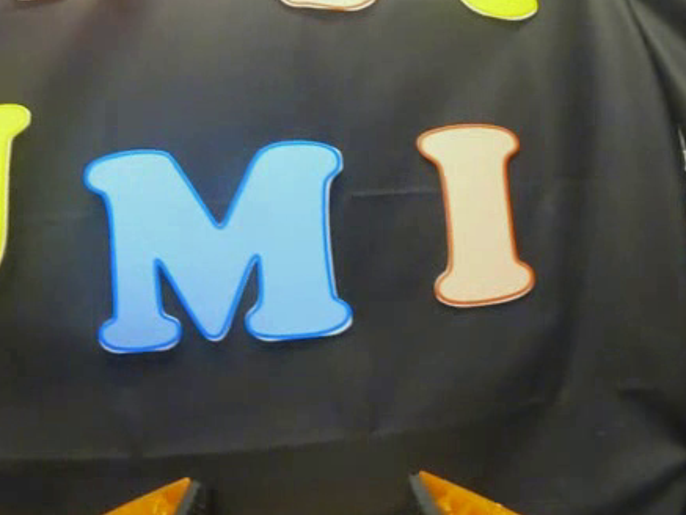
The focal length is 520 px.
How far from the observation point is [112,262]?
0.629 m

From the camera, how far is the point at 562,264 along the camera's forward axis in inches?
31.48

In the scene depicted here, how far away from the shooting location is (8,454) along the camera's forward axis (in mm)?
562

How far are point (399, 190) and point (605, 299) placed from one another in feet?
1.389

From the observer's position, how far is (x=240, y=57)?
695mm

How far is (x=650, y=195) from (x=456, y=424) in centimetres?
57.8

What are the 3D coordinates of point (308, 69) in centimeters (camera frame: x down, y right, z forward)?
(-32.6, -4.8, 72.0)

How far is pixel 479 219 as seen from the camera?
76.6 centimetres

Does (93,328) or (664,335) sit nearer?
(93,328)

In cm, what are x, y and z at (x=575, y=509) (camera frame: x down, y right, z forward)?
(49.9, 42.7, 72.2)

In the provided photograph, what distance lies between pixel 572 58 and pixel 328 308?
2.324 ft

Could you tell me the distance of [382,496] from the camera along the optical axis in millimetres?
689

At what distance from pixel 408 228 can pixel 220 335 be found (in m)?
0.323

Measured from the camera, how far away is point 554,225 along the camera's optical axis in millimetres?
802

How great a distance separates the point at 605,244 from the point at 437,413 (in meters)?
0.440

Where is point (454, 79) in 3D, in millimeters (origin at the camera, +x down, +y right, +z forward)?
(-337, 191, 781)

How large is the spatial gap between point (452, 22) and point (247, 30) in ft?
1.190

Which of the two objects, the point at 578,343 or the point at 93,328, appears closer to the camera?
the point at 93,328

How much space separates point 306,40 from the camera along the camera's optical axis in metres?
0.723

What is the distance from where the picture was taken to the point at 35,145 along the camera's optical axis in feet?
1.994
